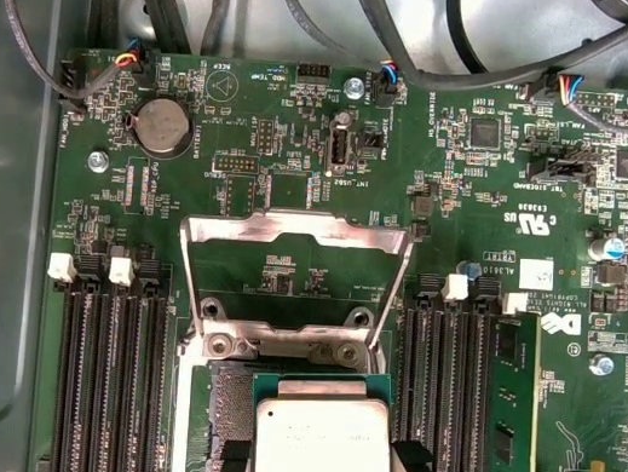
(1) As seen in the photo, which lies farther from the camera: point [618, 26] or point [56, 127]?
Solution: Point [618, 26]
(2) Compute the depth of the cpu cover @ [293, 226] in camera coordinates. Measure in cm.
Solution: 17.4 cm
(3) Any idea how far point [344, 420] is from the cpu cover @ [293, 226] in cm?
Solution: 7.0 cm
